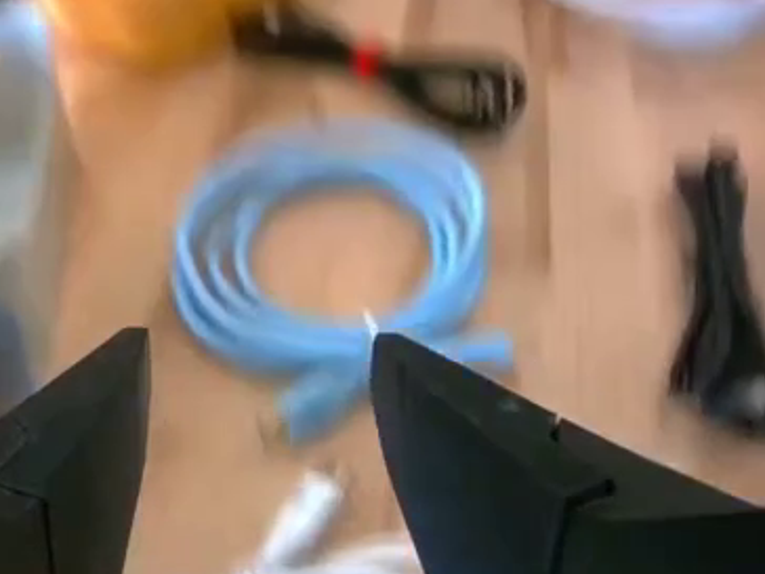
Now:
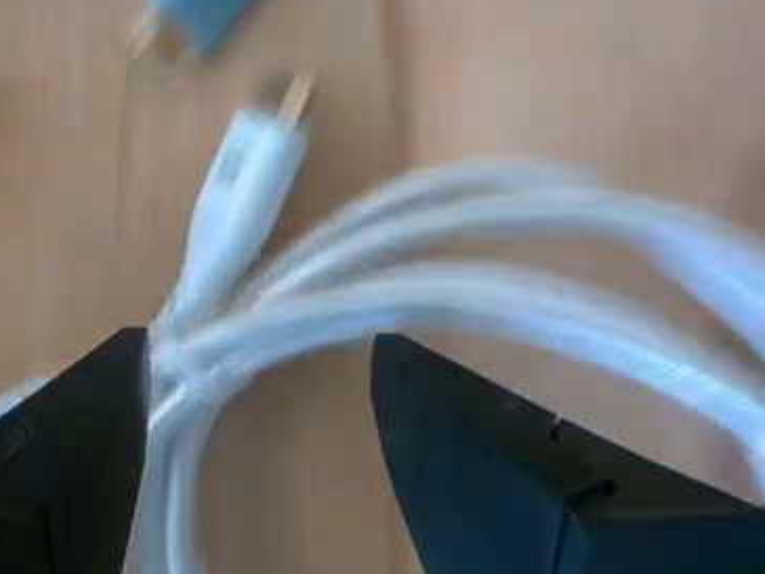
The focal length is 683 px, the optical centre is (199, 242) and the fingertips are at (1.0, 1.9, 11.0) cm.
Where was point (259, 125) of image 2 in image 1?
[321, 480]
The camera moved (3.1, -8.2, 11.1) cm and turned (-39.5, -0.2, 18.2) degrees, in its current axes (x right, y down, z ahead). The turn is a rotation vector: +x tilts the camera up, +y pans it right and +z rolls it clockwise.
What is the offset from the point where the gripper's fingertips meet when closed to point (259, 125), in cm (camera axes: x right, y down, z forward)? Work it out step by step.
Same point in image 1: (321, 480)
Lens distortion: small
With the camera's turn undone = (321, 480) rotated by (39.5, 0.2, -18.2) degrees = (318, -56)
Disparity in y = -56 - 125 = -181 px
Pixels from centre = -56 - 242 = -298 px
Depth = (focal length * move down - pixels from centre * move ahead) / disparity = (683 * (-8.2) - (-298) * 11.1) / (-181) = (-5600.6 - (-3307.8)) / (-181) = -2292.8 / (-181) = 12.7 cm
Right of the camera = (x - centre x) * depth / focal length = (259 - 199) * 12.7 / 683 = 1.1 cm
Down from the camera = (y - centre y) * depth / focal length = (125 - 242) * 12.7 / 683 = -2.2 cm
Offset = (right, down, depth) - fingertips = (1.1, -2.2, 12.7) - (1.0, 1.9, 11.0) = (0.1, -4.1, 1.7) cm
Between the fingers? no
